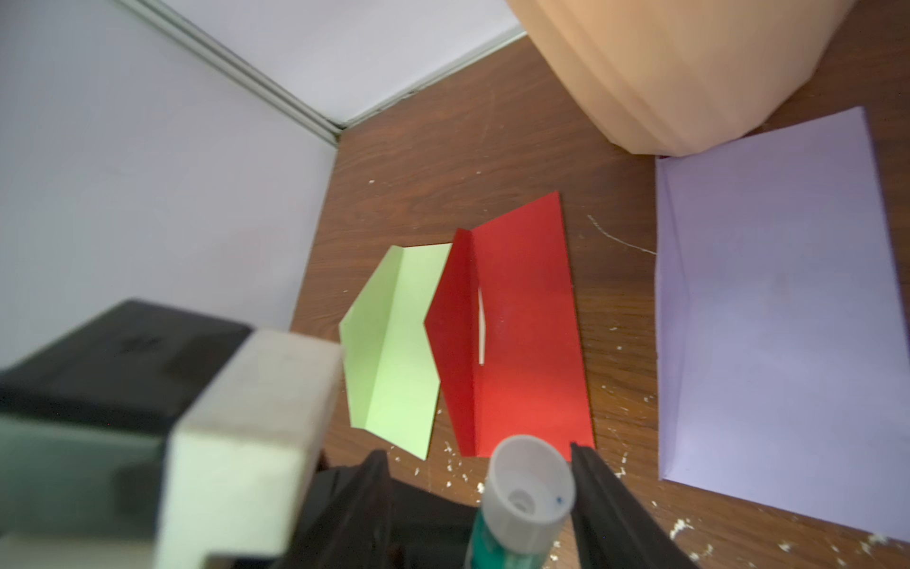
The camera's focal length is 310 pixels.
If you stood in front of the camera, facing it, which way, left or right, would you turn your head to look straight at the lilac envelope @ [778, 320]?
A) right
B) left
B

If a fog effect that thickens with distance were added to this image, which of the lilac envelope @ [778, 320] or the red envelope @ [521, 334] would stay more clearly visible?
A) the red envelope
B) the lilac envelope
B

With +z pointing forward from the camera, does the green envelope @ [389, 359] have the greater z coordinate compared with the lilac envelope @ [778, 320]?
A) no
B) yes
B

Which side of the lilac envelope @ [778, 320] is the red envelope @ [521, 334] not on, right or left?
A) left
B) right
B

